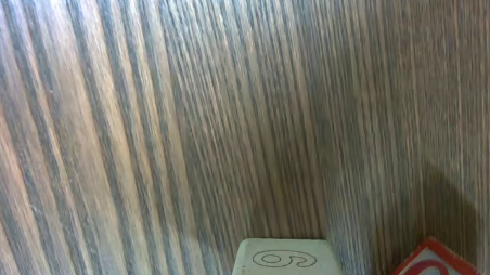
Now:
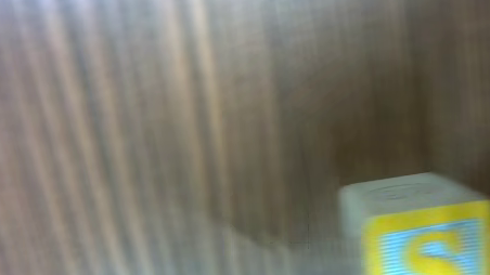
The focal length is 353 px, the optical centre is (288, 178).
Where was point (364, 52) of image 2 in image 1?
[272, 119]
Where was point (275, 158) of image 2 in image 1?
[191, 218]
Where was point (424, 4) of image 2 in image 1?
[326, 76]
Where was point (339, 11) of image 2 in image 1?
[247, 82]
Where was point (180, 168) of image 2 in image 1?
[95, 230]
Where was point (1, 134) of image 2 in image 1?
out of view
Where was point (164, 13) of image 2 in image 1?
[70, 82]
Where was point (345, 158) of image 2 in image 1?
[258, 216]
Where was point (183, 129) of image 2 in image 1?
[96, 193]
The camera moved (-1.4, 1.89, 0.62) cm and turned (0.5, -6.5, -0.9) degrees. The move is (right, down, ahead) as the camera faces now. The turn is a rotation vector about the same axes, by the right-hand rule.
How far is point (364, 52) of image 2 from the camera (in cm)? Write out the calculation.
Match in image 1: (272, 119)
Lens distortion: small
With the camera's turn undone = (272, 119) rotated by (-0.5, 6.5, 0.9) degrees = (313, 122)
Parallax in y = 122 - 52 = 70 px
Pixels from centre = 122 - 178 = -56 px
Depth = (focal length * move down - pixels from centre * move ahead) / parallax = (353 * 1.89 - (-56) * 0.62) / 70 = (667.17 - (-34.72)) / 70 = 701.89 / 70 = 10.0 cm
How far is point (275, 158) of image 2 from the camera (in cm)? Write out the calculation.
Match in image 1: (191, 218)
Lens distortion: small
With the camera's turn undone = (191, 218) rotated by (-0.5, 6.5, 0.9) degrees = (232, 219)
Parallax in y = 219 - 158 = 61 px
Pixels from centre = 219 - 178 = 41 px
Depth = (focal length * move down - pixels from centre * move ahead) / parallax = (353 * 1.89 - 41 * 0.62) / 61 = (667.17 - 25.42) / 61 = 641.75 / 61 = 10.5 cm
